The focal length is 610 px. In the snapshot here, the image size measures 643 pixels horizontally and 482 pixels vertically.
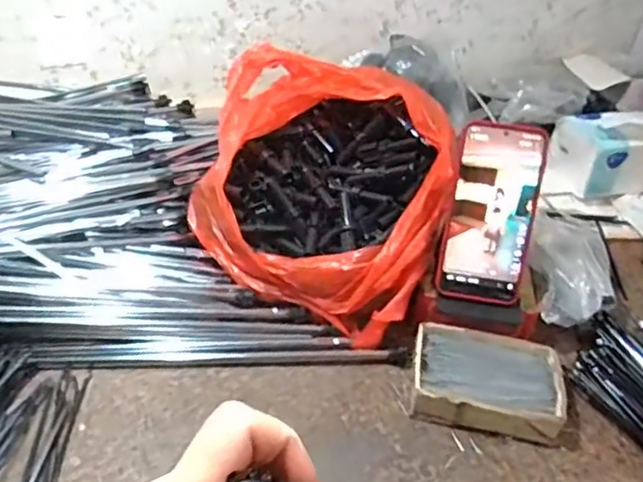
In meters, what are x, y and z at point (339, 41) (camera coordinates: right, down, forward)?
(0.026, -0.282, 0.866)

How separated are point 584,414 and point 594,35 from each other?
2.014 feet

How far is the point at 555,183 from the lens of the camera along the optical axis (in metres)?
0.83

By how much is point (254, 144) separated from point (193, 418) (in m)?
0.30

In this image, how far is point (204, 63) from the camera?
0.84 m

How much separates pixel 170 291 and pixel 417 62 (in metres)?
0.44

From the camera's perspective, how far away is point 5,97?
0.80 metres

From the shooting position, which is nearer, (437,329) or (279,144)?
(437,329)

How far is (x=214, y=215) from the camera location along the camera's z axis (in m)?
0.60

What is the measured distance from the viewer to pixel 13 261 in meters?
0.59

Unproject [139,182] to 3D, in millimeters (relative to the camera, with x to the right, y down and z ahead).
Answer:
(-202, -65, 679)

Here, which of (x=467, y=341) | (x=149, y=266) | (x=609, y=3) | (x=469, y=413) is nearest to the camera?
(x=469, y=413)

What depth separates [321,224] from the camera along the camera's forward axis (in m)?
0.61

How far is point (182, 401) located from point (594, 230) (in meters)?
0.55

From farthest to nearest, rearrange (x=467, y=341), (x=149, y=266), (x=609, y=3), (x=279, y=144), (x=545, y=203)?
(x=609, y=3) → (x=545, y=203) → (x=279, y=144) → (x=149, y=266) → (x=467, y=341)

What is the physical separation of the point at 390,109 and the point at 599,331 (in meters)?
0.32

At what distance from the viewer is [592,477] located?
1.678 ft

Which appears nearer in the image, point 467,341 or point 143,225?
point 467,341

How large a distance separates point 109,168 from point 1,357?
243mm

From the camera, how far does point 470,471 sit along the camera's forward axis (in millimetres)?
510

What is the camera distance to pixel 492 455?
52.4 centimetres

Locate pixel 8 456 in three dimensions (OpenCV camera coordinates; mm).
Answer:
(-246, 170, 482)

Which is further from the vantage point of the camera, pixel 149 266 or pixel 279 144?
pixel 279 144
